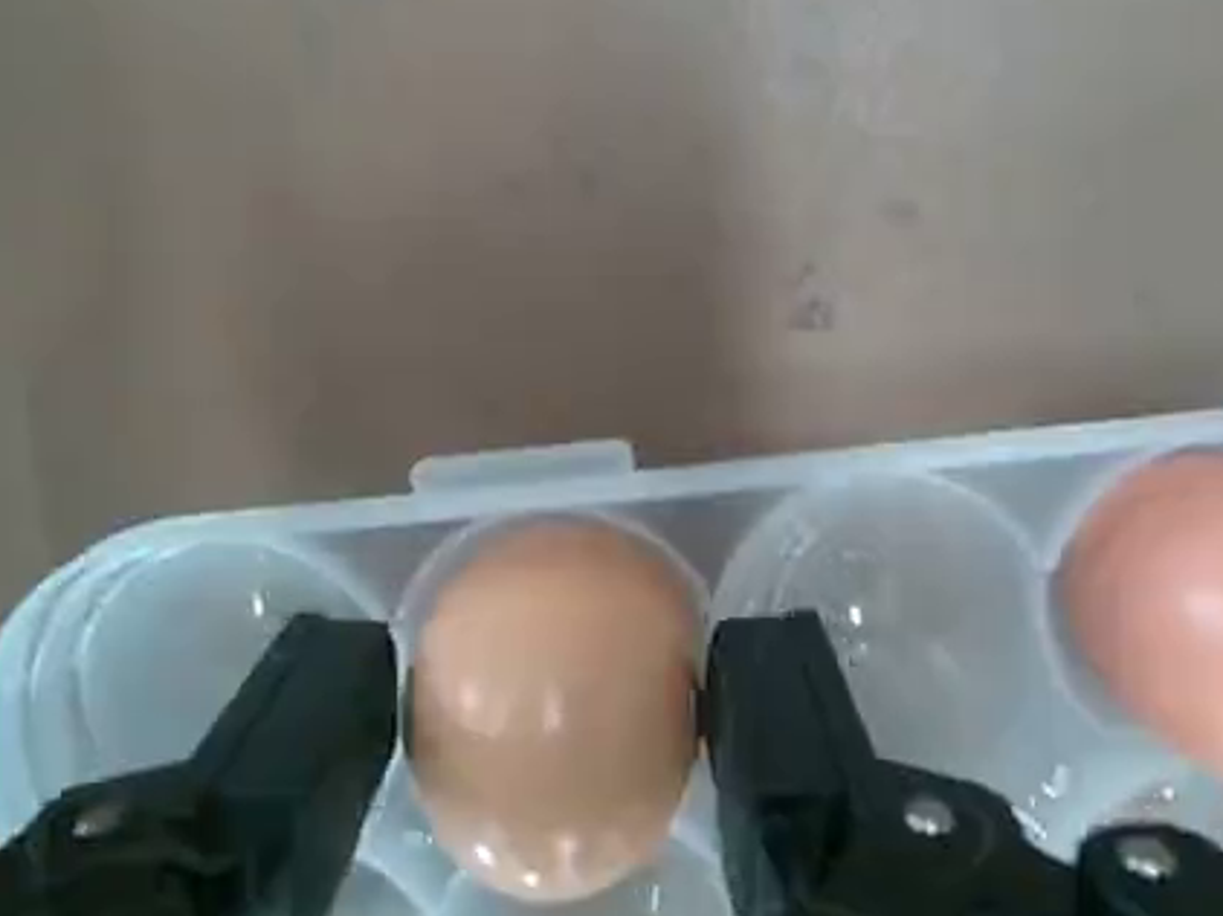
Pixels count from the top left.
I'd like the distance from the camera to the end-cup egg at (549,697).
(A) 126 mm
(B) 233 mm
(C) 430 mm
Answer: (A)
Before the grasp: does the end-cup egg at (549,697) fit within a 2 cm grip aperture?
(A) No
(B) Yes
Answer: (A)
